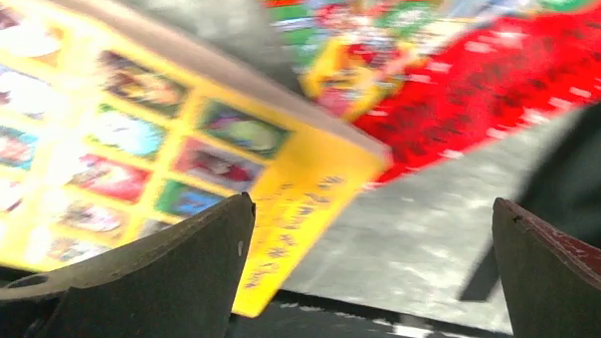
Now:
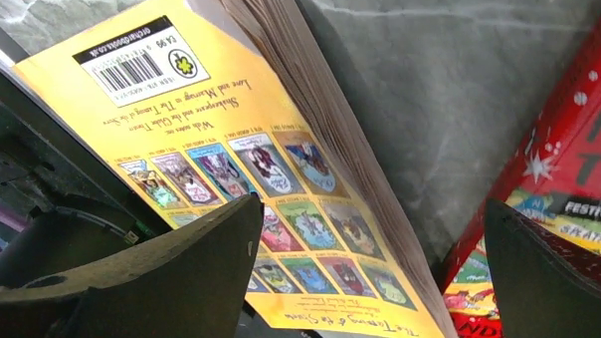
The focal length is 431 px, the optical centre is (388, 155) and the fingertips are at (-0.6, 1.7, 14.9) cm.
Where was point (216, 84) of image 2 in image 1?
out of view
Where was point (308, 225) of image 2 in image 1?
[113, 130]
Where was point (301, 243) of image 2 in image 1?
[139, 164]
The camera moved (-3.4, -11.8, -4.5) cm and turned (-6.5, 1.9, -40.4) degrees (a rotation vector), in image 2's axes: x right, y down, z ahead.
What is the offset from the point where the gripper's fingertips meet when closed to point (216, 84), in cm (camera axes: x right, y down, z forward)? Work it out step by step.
Match in image 1: out of view, so can't triangulate
Estimated depth: about 14.8 cm
Right of the camera = (x - centre x) * depth / focal length = (216 - 388) * 14.8 / 431 = -5.9 cm
Down from the camera = (y - centre y) * depth / focal length = (84 - 155) * 14.8 / 431 = -2.4 cm
Offset = (right, down, depth) - fingertips = (-5.9, -2.4, 14.8) - (-0.6, 1.7, 14.9) = (-5.3, -4.1, -0.1) cm
Between the fingers? no
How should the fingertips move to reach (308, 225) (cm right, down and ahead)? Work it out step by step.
Match in image 1: (113, 130)
Lens distortion: small
Without the rotation = (113, 130) rotated by (6.5, -1.9, 40.4) degrees = (187, -105)
Disparity in y = -105 - 225 = -330 px
Pixels from centre = -105 - 155 = -260 px
Depth = (focal length * move down - pixels from centre * move ahead) / disparity = (431 * (-11.8) - (-260) * (-4.5)) / (-330) = (-5085.8 - 1170) / (-330) = -6255.8 / (-330) = 19.0 cm
Right of the camera = (x - centre x) * depth / focal length = (308 - 388) * 19.0 / 431 = -3.5 cm
Down from the camera = (y - centre y) * depth / focal length = (225 - 155) * 19.0 / 431 = 3.1 cm
Offset = (right, down, depth) - fingertips = (-3.5, 3.1, 19.0) - (-0.6, 1.7, 14.9) = (-2.9, 1.4, 4.1) cm
Between the fingers? no
